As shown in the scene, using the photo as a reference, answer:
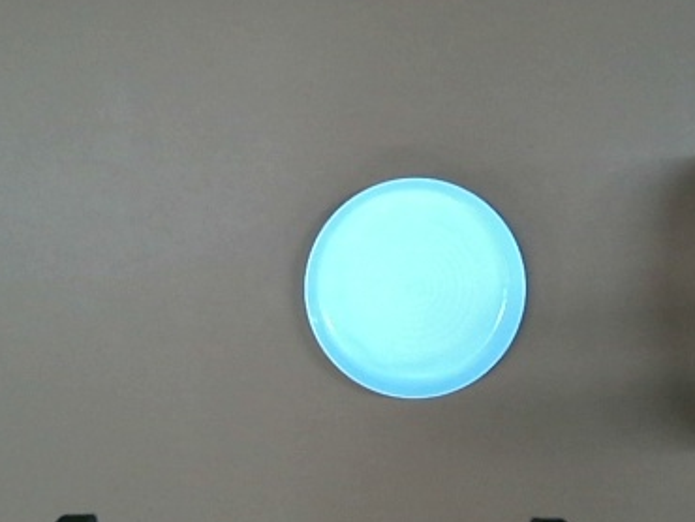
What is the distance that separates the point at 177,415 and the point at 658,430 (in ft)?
1.38

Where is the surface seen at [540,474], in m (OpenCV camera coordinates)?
(0.169, 0.188, 0.631)

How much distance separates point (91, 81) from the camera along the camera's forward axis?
2.065 ft

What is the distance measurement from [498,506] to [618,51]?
408 millimetres

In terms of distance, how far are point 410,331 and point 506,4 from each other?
29.1 centimetres

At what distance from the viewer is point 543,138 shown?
62.7 cm

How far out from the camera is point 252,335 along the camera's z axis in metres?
0.63

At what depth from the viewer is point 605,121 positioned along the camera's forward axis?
2.054 ft

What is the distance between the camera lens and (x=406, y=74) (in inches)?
24.69

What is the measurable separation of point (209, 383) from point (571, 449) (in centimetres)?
32.2

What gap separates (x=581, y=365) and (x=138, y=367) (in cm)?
38.6

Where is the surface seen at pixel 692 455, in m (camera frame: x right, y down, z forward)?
(0.304, 0.172, 0.629)

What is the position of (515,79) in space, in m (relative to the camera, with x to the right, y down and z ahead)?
(0.144, -0.155, 0.626)

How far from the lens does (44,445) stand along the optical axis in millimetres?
634

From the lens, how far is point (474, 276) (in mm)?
622

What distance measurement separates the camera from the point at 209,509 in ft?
2.08

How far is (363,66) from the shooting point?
0.63 metres

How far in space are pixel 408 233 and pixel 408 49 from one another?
0.16 meters
